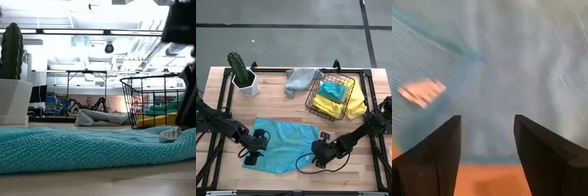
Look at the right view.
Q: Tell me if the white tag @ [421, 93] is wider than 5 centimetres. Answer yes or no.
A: no
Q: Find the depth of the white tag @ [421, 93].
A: 0.137 metres
